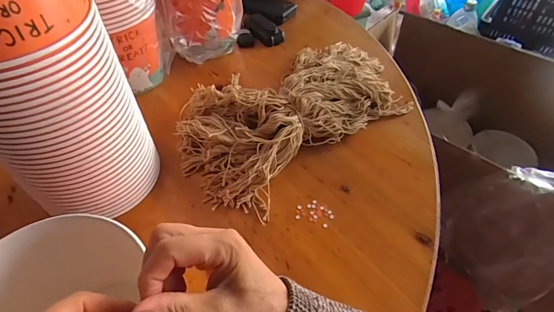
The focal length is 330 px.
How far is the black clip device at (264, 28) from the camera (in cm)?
73.4
